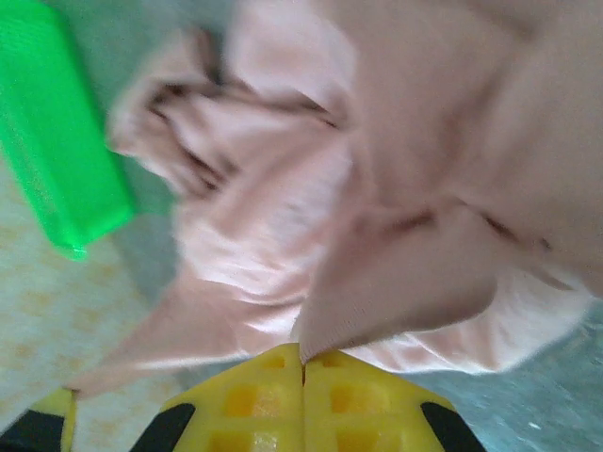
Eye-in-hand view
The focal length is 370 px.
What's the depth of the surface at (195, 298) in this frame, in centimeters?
39 cm

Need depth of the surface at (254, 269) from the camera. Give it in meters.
0.30 m

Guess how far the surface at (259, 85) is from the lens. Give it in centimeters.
23 cm

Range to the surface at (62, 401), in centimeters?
38 cm

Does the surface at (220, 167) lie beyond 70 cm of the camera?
no

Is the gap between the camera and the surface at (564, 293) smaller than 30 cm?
yes

